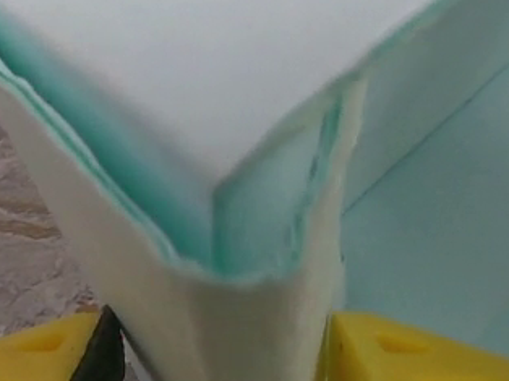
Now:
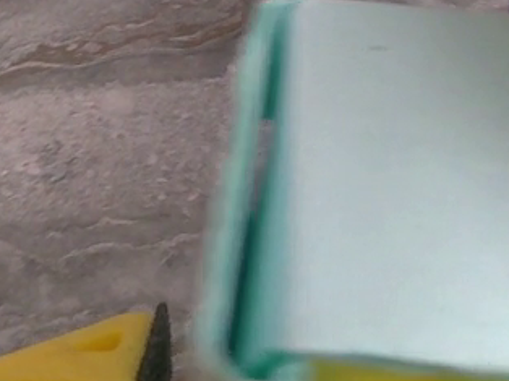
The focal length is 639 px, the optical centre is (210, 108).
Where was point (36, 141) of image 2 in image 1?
hidden
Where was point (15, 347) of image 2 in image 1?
[8, 174]
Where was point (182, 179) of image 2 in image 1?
hidden
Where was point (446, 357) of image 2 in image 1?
moved
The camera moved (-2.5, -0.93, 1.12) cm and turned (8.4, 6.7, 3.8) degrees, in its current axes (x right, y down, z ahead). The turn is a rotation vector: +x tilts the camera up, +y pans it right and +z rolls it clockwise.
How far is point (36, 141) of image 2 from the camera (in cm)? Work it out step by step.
Same point in image 1: hidden, so can't triangulate
Depth by eye ~ 18.7 cm
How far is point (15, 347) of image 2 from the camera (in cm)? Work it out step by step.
Same point in image 1: (8, 174)
Lens distortion: small
Corrected for the turn = (8, 174) rotated by (-8.4, -6.7, -3.8) degrees = (-77, 293)
Shift in x = -77 - 15 = -92 px
Pixels from centre = -77 - 210 = -287 px
Depth = (focal length * move right - pixels from centre * move ahead) / shift = (639 * (-2.5) - (-287) * 1.12) / (-92) = (-1597.5 - (-321.44)) / (-92) = -1276.06 / (-92) = 13.9 cm
